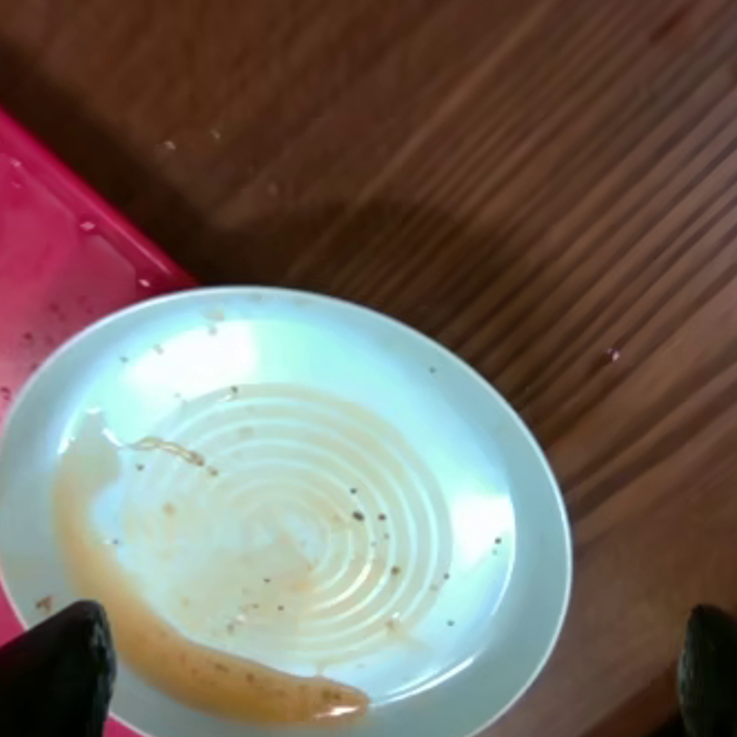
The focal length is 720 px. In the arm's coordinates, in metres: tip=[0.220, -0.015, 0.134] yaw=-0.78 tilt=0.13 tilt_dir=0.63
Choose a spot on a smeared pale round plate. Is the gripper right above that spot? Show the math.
Smeared pale round plate: at (309, 500)
Going straight down, the gripper lands at: (388, 360)
Gap right in the image ≈ -0.026 m
Gap up in the image ≈ -0.054 m
Image right, in the arm's axes = (cos(yaw), sin(yaw)) = (cos(-0.78), sin(-0.78)) = (0.711, -0.703)
Image up, in the arm's axes = (-sin(yaw), cos(yaw)) = (0.703, 0.711)
Move = gap right × image right + gap up × image up = -0.026 × (0.711, -0.703) + (-0.054) × (0.703, 0.711) = (-0.056, -0.020) m
Target = tip + move = (0.220, -0.015) + (-0.056, -0.020) = (0.164, -0.035) m
Length of the move = √((-0.056)² + (-0.020)²) = 0.059 m
Lined up (within 0.02 m)? 0.059 ≥ 0.02, so no
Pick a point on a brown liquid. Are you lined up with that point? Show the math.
Brown liquid: at (216, 682)
Going straight down, the gripper lands at: (388, 360)
Gap right in the image ≈ -0.064 m
Gap up in the image ≈ -0.132 m
Image right, in the arm's axes = (cos(yaw), sin(yaw)) = (cos(-0.78), sin(-0.78)) = (0.711, -0.703)
Image up, in the arm's axes = (-sin(yaw), cos(yaw)) = (0.703, 0.711)
Move = gap right × image right + gap up × image up = -0.064 × (0.711, -0.703) + (-0.132) × (0.703, 0.711) = (-0.138, -0.049) m
Target = tip + move = (0.220, -0.015) + (-0.138, -0.049) = (0.082, -0.064) m
Length of the move = √((-0.138)² + (-0.049)²) = 0.146 m
Lined up (within 0.02 m)? 0.146 ≥ 0.02, so no
